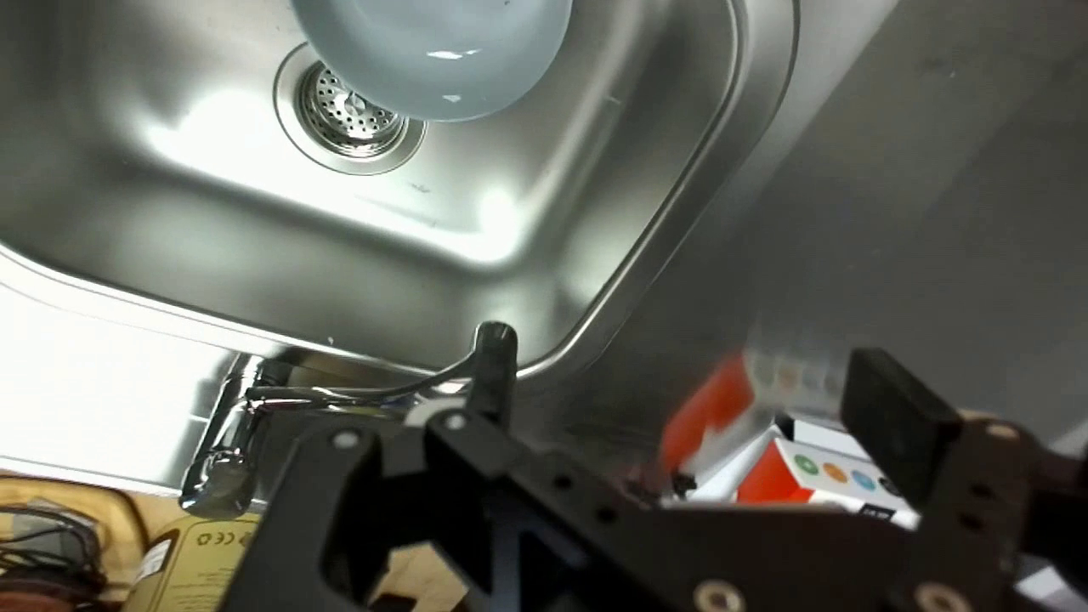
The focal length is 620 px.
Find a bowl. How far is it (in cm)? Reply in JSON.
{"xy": [450, 60], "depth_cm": 49.8}
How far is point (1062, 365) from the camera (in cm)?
67.6
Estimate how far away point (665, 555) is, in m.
0.075
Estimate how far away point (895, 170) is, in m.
0.498
